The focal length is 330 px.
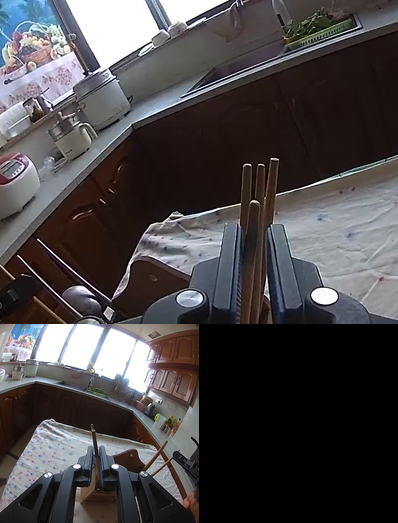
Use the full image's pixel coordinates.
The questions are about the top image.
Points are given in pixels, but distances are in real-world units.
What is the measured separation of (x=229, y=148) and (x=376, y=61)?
68.5 centimetres

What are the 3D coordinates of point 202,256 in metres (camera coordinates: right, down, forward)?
(0.003, 0.144, 0.492)

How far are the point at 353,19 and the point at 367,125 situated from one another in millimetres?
434

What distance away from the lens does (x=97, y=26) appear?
85.72 inches

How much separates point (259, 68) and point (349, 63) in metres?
0.331

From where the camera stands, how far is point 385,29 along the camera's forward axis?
2.979ft

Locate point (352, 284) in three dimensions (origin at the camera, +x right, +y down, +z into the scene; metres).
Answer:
(0.158, 0.132, 0.308)

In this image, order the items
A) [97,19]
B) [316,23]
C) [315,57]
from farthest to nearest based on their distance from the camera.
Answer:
[97,19] → [316,23] → [315,57]

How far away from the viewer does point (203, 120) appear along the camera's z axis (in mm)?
1360

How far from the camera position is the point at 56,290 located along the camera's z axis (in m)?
1.011

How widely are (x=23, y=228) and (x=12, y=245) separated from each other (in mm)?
77

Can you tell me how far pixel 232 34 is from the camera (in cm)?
164.4

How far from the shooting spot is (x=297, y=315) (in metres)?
0.076

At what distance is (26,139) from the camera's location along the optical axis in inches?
63.54

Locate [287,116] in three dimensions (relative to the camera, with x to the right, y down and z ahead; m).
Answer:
(0.333, -0.173, 1.218)

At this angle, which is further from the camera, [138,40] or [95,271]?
[138,40]

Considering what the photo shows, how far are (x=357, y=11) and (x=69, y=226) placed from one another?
58.45 inches

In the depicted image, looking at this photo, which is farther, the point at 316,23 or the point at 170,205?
the point at 170,205

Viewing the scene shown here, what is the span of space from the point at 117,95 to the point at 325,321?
73.76 inches

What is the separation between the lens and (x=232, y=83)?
1.228m

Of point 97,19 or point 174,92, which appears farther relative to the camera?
point 97,19

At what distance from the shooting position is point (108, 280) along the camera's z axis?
1.206 metres

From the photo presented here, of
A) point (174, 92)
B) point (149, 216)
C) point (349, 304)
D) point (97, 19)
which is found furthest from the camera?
point (97, 19)
